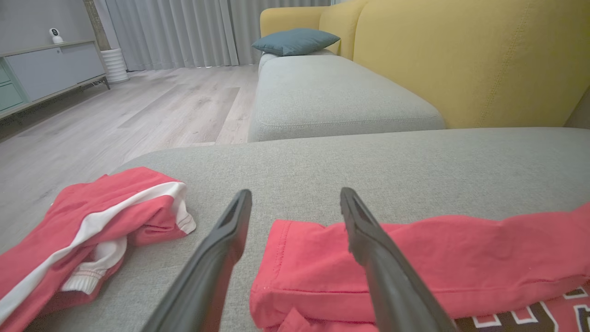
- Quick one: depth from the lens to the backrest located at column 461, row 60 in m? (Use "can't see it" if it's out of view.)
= 0.61
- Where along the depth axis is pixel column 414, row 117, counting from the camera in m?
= 0.61
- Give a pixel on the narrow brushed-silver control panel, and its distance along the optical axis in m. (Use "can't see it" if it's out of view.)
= can't see it
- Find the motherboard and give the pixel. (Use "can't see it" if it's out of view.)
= can't see it
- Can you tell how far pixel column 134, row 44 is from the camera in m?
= 3.13
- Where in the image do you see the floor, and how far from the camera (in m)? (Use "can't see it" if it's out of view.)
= column 138, row 106, 1.87 m
